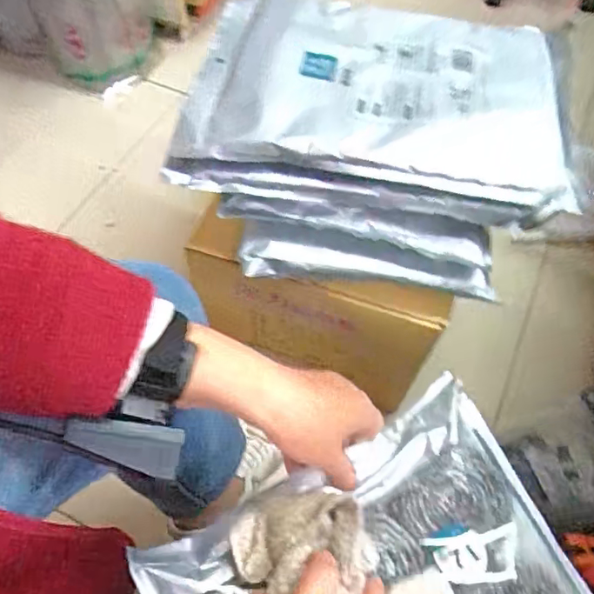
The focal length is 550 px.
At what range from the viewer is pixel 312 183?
1.852 ft

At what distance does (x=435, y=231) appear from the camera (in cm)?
58.4

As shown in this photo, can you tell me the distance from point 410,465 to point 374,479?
0.096ft

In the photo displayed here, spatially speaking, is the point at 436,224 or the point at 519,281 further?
the point at 519,281

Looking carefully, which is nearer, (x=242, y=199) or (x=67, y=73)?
(x=242, y=199)

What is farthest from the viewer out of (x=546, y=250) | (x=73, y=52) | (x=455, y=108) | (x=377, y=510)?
(x=73, y=52)

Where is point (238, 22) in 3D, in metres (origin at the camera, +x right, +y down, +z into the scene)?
(-0.077, -0.364, 0.728)

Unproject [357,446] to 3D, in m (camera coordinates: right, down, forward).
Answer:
(0.046, 0.116, 0.430)

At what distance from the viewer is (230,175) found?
56.8 centimetres

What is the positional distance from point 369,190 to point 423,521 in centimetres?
31.1

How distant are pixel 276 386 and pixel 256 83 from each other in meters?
0.400

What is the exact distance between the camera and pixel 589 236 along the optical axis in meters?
0.999

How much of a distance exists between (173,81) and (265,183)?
2.561 ft

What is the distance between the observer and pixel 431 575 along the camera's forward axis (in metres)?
0.359

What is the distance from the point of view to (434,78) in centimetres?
59.5

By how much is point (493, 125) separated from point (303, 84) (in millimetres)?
210

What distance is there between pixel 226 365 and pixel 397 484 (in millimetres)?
168

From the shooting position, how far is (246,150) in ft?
1.803

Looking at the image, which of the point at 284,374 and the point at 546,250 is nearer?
the point at 284,374

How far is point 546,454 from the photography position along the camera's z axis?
2.260 ft

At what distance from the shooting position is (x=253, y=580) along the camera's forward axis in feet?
1.231

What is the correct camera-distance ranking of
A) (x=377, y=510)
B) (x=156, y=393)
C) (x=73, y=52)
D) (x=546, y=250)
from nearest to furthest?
(x=156, y=393) < (x=377, y=510) < (x=546, y=250) < (x=73, y=52)

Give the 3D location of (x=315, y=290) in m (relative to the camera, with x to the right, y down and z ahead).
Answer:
(0.021, -0.007, 0.638)
